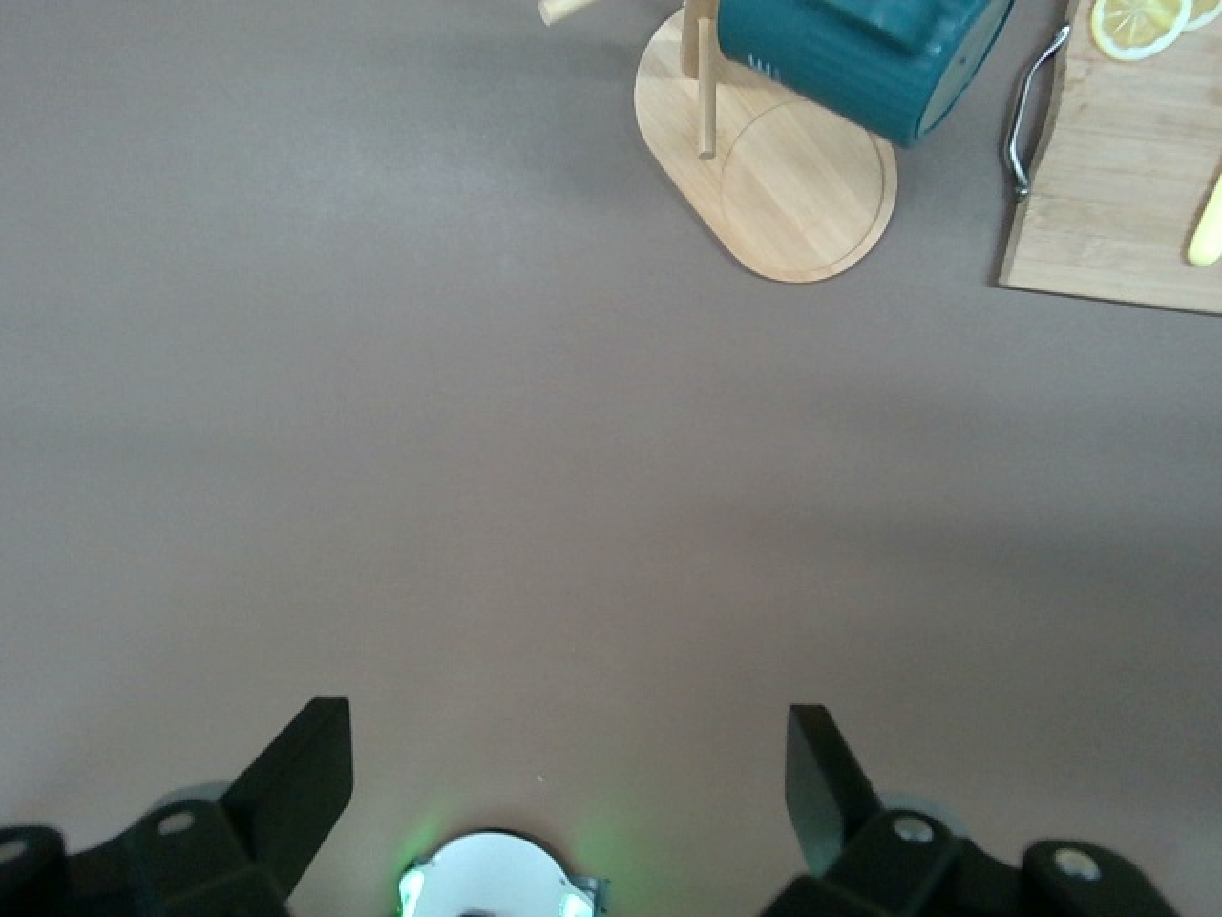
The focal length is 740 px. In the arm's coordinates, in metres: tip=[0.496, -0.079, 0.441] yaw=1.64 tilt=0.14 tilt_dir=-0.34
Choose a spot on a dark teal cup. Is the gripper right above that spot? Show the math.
Dark teal cup: pixel (888, 65)
Spot straight below the gripper: (634, 425)
Error right in the image ≈ 0.111 m
Error up in the image ≈ 0.188 m
Image right, in the arm's axes = (cos(yaw), sin(yaw)) = (cos(1.64), sin(1.64)) = (-0.069, 0.998)
Image up, in the arm's axes = (-sin(yaw), cos(yaw)) = (-0.998, -0.069)
Move = error right * image right + error up * image up = 0.111 * (-0.069, 0.998) + 0.188 * (-0.998, -0.069) = (-0.195, 0.098) m
New position = tip + move = (0.496, -0.079) + (-0.195, 0.098) = (0.301, 0.019) m
Length of the move = sqrt((-0.195)^2 + 0.098^2) = 0.218 m
Lined up (within 0.02 m)? 0.218 >= 0.02, so no
